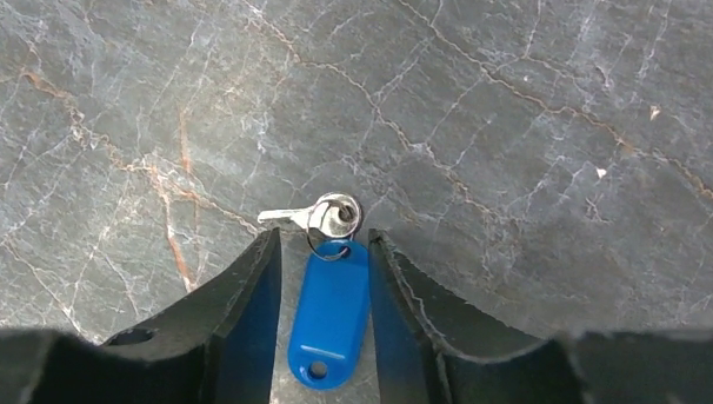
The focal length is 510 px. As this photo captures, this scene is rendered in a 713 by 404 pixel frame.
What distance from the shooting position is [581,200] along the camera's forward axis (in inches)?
6.29

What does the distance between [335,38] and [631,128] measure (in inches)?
3.74

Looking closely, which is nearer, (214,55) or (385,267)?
(385,267)

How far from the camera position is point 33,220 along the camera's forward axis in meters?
0.17

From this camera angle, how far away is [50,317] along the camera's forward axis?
0.17 metres

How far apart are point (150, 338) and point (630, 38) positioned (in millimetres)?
158

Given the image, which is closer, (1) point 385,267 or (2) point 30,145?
(1) point 385,267

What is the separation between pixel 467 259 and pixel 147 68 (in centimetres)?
12.0

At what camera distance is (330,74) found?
0.16 metres

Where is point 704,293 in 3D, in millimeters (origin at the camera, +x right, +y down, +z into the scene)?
(105, 28, 160)

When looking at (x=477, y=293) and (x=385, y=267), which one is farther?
(x=477, y=293)

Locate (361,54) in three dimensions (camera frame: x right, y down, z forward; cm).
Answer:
(0.2, -4.7, 16.0)

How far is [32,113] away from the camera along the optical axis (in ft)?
0.54

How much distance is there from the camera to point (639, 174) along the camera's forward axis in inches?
6.26

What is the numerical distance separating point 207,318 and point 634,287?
0.440 ft

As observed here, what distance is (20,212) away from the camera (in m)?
0.17

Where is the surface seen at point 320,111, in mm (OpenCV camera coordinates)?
(-12, -29, 161)

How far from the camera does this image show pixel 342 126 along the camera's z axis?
0.528 feet

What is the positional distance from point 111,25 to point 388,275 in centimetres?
12.6

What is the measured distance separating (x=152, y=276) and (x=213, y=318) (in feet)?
0.30

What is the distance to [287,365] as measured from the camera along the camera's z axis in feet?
0.54
